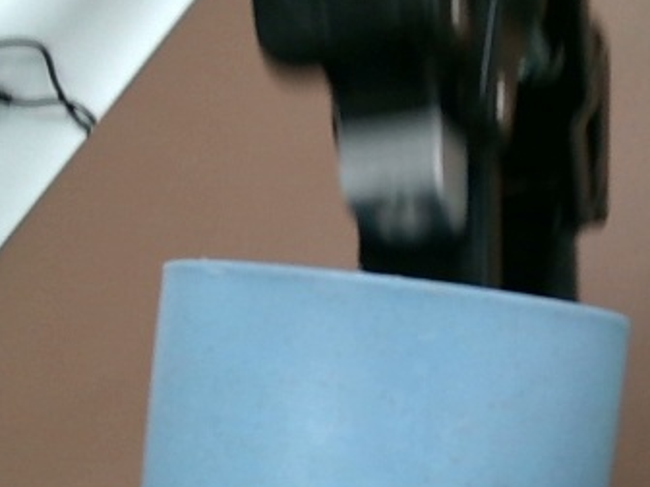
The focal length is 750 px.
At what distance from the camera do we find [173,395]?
0.100 m

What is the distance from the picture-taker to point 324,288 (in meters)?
0.088

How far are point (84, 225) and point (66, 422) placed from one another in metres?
0.188

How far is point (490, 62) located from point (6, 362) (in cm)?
61.9

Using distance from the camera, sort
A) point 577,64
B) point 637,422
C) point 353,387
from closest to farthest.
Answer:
1. point 353,387
2. point 577,64
3. point 637,422

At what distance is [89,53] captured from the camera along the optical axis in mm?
841

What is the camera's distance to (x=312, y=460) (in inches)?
3.42

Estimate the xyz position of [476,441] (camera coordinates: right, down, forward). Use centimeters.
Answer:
(1.8, 2.4, 8.7)

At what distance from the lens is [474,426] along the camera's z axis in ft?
0.286

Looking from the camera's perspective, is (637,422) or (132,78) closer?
(637,422)

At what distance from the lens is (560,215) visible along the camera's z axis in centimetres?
20.1

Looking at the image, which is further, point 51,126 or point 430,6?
point 51,126

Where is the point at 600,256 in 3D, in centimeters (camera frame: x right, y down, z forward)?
(22.7, 1.0, 59.5)

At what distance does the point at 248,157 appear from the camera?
2.374 feet

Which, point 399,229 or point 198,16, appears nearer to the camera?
point 399,229

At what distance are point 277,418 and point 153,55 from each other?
78.0cm

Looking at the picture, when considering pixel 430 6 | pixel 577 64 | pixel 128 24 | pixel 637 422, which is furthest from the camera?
pixel 128 24

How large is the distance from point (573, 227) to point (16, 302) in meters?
0.601

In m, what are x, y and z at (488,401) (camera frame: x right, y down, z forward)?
(0.020, 0.019, 0.088)

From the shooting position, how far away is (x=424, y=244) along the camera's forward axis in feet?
0.483

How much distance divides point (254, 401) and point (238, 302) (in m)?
0.012

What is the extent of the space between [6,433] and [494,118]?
59.5cm

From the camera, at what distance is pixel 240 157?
0.726 meters
